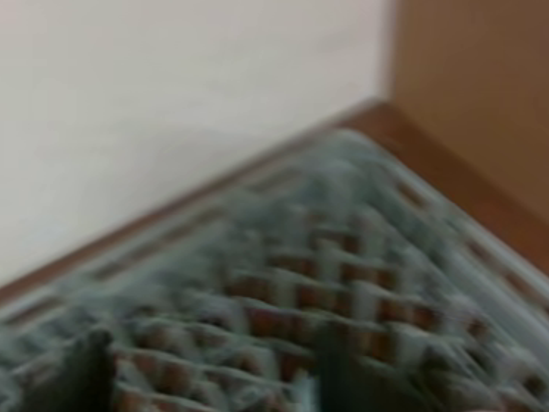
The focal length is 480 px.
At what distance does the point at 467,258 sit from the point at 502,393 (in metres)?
0.117

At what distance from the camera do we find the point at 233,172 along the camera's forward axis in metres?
0.643

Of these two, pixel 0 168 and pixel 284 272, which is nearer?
pixel 0 168

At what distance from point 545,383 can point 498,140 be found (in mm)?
257

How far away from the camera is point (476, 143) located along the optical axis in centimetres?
59.7

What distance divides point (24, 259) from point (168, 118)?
0.803 ft

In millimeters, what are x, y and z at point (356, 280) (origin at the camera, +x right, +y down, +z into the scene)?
(83, 77, 517)

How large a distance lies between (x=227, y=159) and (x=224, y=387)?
28.9cm

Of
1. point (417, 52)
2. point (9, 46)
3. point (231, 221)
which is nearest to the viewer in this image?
point (9, 46)

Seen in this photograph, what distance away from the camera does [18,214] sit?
49.5cm

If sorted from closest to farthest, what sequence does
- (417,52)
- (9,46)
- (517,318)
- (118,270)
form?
(9,46)
(517,318)
(118,270)
(417,52)

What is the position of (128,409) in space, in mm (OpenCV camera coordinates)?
(-141, 197, 448)

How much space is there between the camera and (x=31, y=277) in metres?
0.555

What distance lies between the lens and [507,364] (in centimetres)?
45.4

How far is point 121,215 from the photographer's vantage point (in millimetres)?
583

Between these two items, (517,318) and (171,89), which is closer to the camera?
(517,318)

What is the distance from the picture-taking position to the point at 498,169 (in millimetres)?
588

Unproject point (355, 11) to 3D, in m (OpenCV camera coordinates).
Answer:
(0.093, -0.231, 0.578)

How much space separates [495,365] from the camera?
45.5cm

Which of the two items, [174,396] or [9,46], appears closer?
[9,46]

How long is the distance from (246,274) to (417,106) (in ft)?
1.054

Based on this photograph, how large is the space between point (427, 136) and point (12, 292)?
56.2cm

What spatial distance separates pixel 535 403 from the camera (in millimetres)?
434
